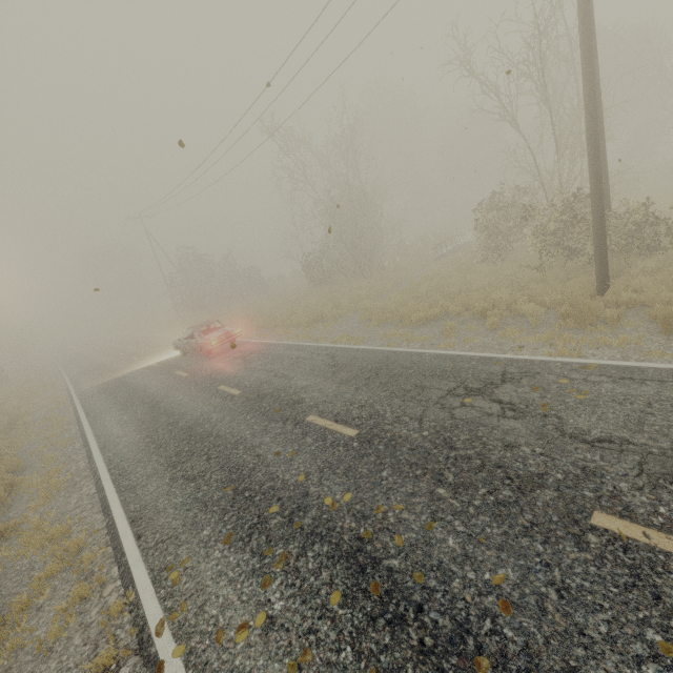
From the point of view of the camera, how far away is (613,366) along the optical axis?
229 inches

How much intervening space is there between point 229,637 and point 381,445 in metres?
3.07

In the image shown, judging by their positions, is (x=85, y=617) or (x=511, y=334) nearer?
(x=85, y=617)

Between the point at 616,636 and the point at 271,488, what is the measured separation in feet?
14.1

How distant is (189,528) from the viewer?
17.2ft

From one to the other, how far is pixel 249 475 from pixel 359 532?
257 centimetres

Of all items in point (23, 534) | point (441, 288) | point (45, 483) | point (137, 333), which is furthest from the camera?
point (137, 333)

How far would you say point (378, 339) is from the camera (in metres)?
11.5

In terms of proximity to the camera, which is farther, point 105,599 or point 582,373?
point 582,373

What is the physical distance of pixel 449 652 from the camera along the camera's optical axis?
2.79 meters

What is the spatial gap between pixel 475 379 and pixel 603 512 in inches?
134

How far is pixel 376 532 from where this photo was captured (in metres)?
4.05

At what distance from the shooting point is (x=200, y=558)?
461 centimetres

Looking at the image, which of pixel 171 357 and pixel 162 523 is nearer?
pixel 162 523

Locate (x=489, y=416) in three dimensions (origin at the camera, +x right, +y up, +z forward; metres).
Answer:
(2.46, -1.29, 5.41)

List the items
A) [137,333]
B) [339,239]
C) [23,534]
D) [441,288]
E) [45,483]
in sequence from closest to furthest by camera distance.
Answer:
[23,534] → [45,483] → [441,288] → [339,239] → [137,333]

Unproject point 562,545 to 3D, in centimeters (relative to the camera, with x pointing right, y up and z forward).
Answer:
(219, -202, 326)

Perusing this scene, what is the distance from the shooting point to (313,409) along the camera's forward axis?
7.48m

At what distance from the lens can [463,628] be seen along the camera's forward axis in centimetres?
291

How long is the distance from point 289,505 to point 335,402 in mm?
2826
